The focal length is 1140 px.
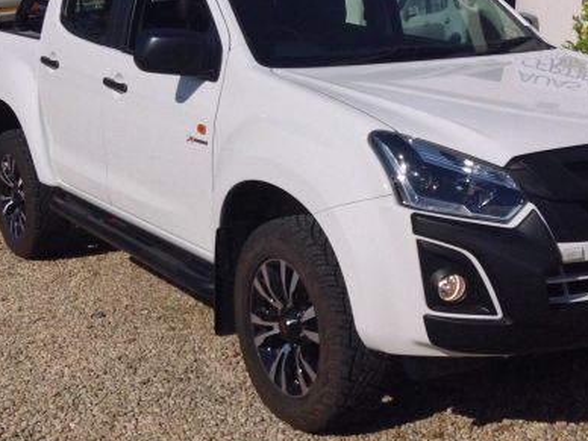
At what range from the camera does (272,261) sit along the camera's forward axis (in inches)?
165

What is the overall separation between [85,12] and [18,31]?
1078 millimetres

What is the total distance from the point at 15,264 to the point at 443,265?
3734 mm

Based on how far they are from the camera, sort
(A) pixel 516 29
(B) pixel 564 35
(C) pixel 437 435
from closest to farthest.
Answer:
1. (C) pixel 437 435
2. (A) pixel 516 29
3. (B) pixel 564 35

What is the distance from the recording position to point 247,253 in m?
4.31

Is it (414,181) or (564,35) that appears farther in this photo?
(564,35)

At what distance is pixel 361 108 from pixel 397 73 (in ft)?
1.93

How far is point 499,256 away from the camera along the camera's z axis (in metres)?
3.55

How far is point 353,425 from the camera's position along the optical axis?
13.8 ft

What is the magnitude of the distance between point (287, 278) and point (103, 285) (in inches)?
89.8

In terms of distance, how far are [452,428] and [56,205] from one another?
8.76 feet

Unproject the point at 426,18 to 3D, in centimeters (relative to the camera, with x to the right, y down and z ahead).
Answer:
(60, -91, 509)

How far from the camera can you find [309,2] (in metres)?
4.86

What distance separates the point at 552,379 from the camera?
474 centimetres

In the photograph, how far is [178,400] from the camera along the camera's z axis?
4.67 metres

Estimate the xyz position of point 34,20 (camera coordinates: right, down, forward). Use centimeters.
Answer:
(-155, -120, 684)

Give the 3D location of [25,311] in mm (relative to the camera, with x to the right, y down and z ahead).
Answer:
(-1360, 459, 5846)

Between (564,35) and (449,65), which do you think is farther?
(564,35)

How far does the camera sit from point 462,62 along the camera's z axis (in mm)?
4707

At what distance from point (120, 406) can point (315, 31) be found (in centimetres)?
173

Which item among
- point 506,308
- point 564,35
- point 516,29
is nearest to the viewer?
point 506,308

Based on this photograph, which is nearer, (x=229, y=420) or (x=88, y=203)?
(x=229, y=420)

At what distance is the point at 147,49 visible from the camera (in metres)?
4.45
